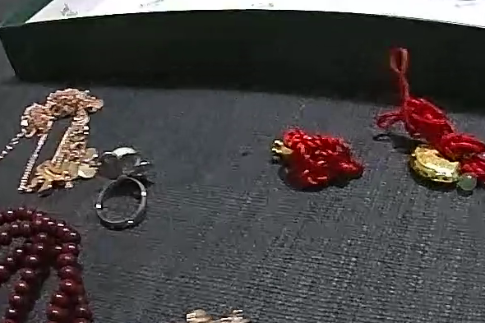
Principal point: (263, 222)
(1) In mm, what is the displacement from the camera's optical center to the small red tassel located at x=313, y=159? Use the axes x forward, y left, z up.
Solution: [167, -14, 21]
